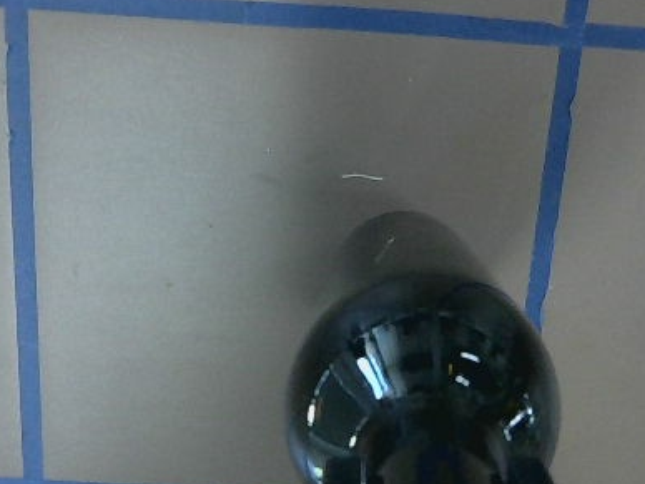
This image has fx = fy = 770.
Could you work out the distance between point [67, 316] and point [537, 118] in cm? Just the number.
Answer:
23.9
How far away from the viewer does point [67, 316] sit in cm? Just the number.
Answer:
37.7
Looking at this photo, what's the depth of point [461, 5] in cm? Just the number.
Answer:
32.8
